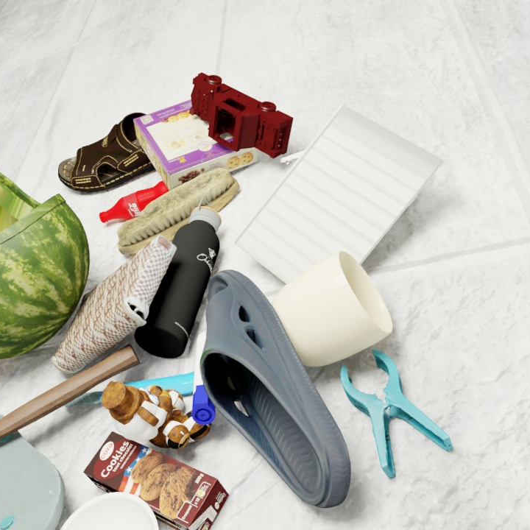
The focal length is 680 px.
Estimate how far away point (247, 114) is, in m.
0.921
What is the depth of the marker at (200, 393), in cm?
71.3
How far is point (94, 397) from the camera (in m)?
0.756
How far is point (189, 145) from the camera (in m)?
0.994
